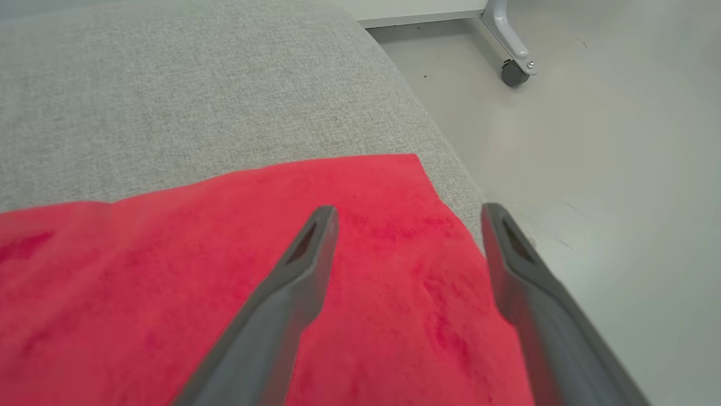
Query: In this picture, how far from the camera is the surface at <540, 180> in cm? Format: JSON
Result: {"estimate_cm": 60.2}
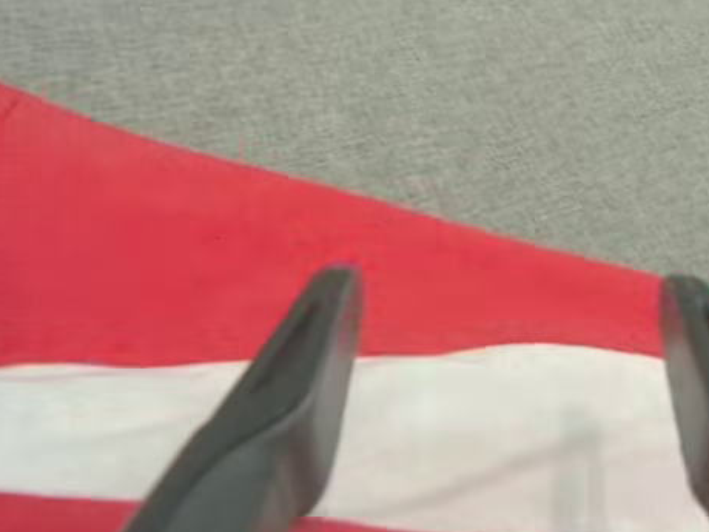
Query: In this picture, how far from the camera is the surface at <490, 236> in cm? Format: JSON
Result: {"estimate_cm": 17.6}
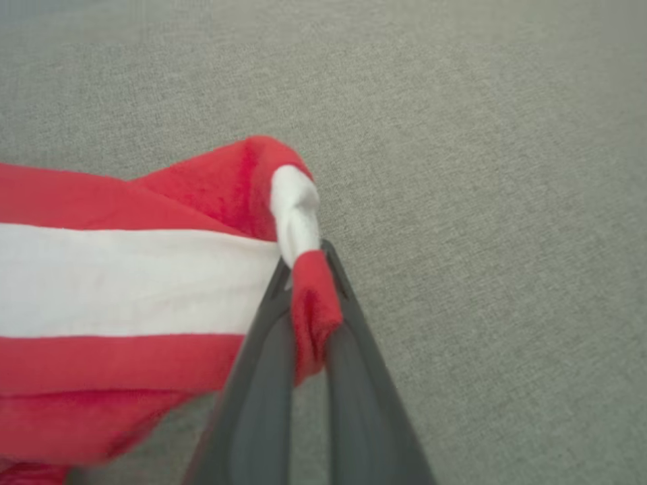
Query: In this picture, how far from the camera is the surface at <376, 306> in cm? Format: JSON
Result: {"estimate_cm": 14.4}
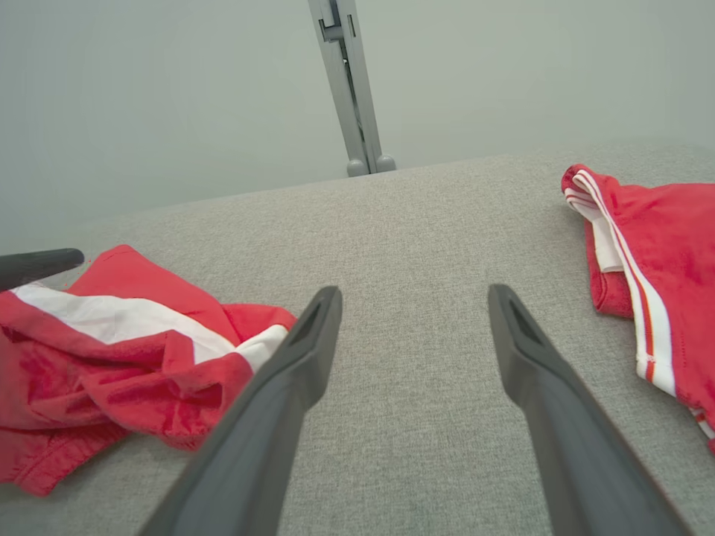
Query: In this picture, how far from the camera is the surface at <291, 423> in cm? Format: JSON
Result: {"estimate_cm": 7.3}
